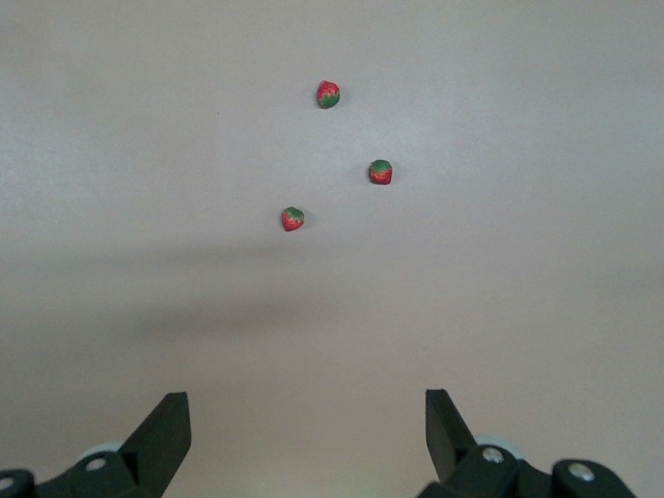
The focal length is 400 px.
Question: Please estimate the fingertips' distance from the red strawberry near (381, 168). (Unit: centimeters)
Answer: 44.5 cm

